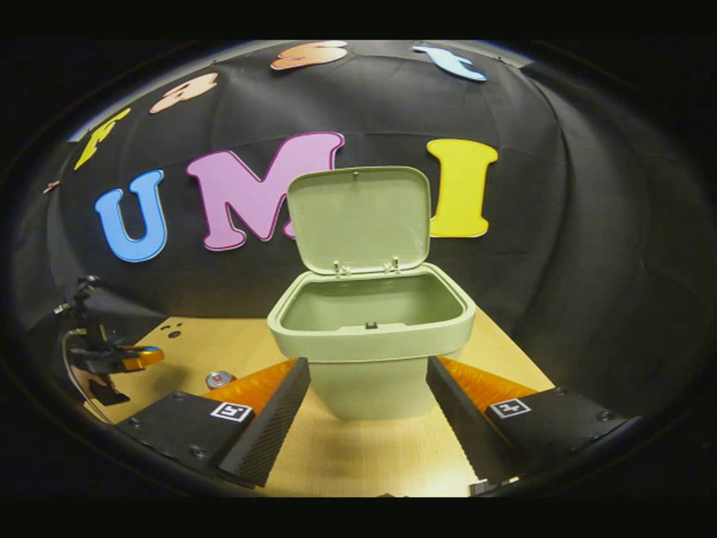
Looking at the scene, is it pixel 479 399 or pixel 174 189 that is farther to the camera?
pixel 174 189

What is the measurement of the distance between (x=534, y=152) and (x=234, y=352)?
102.9 centimetres

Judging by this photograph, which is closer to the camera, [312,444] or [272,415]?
[272,415]

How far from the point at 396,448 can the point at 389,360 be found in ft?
0.829

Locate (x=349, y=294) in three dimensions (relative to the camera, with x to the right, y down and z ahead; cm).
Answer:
(-1.5, 5.1, 42.1)

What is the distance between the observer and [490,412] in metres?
0.066

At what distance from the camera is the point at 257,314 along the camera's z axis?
662 millimetres

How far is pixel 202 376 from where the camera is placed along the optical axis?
0.490 metres

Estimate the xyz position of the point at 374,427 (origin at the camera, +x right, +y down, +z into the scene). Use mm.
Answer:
(27, 325, 338)

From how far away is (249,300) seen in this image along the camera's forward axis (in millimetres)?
622

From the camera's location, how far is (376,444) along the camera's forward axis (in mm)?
302

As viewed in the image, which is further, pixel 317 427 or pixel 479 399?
pixel 317 427

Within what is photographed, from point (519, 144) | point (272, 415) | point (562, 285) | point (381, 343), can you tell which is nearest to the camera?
point (272, 415)

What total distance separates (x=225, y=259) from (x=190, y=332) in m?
0.400

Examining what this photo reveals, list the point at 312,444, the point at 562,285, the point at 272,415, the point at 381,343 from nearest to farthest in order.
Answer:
the point at 272,415
the point at 381,343
the point at 312,444
the point at 562,285

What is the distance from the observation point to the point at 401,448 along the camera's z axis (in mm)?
287

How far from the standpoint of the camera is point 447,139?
1.350ft

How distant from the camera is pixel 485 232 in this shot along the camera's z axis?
0.534m

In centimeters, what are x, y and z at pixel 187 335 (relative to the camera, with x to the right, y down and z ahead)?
(-60.6, 25.9, 64.8)

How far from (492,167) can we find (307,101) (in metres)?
0.442

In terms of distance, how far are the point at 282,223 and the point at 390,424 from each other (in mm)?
513

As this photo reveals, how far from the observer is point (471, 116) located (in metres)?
0.381

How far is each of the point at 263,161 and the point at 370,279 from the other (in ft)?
1.165
